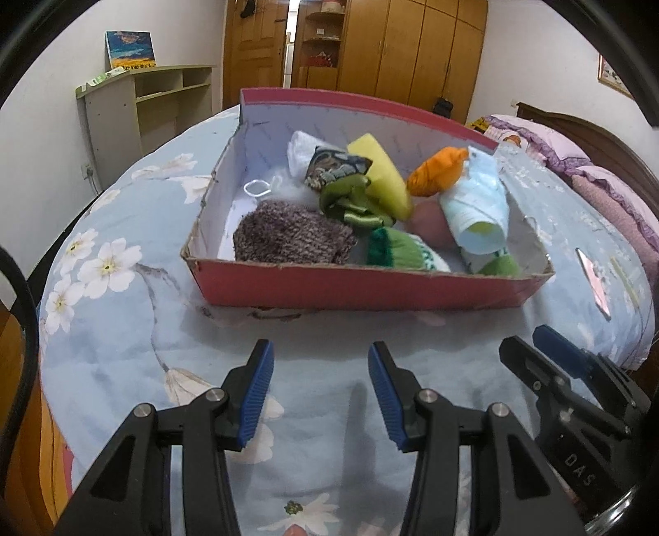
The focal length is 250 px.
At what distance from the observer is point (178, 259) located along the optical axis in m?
0.163

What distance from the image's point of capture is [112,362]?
111 mm

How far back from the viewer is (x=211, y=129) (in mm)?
396

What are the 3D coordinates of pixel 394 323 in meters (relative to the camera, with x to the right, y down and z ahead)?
(0.050, 0.027, 0.160)

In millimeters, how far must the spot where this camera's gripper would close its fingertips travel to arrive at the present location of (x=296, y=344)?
20

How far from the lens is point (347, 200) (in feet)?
0.574

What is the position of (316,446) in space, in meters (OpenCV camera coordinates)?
(-0.001, 0.085, 0.111)

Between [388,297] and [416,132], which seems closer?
[388,297]

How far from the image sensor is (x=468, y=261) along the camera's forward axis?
0.606 feet

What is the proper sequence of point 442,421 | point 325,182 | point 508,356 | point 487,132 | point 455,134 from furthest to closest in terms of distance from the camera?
point 487,132, point 455,134, point 325,182, point 508,356, point 442,421

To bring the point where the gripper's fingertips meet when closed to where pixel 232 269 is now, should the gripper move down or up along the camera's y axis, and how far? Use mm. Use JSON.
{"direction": "up", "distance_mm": 41}

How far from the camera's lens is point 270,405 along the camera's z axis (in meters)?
0.122

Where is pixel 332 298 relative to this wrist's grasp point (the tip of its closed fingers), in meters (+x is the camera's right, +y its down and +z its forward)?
(0.008, -0.025, 0.015)

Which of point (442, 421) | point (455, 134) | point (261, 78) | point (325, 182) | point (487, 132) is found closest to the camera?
point (442, 421)

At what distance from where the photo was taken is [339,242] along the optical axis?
147 millimetres

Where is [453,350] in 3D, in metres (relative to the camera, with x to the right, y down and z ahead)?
(0.092, 0.047, 0.152)

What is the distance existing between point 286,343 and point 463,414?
0.344 ft

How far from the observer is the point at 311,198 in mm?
161

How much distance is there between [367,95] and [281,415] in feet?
9.802

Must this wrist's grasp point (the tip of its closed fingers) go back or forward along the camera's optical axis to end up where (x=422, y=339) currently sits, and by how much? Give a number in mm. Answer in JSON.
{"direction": "forward", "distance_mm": 24}

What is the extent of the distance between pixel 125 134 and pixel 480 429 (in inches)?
57.56

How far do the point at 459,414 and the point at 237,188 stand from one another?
0.772 ft

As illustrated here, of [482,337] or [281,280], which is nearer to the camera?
[281,280]

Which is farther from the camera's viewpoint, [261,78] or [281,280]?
[261,78]

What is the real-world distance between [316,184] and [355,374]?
0.396 feet

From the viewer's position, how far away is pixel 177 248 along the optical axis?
168 mm

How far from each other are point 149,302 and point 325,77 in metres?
3.020
